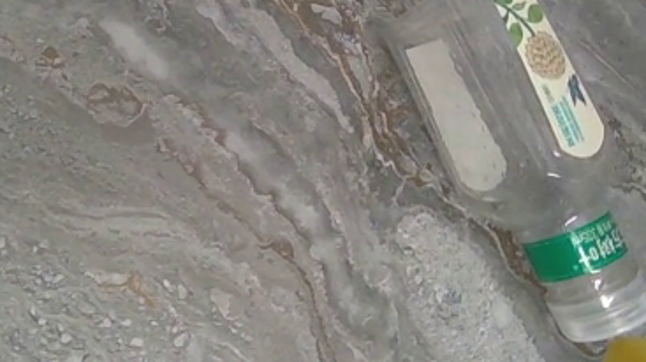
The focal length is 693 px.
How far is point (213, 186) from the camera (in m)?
0.270
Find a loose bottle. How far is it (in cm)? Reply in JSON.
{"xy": [523, 153], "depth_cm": 27.8}
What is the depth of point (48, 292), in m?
0.231
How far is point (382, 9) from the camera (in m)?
0.339
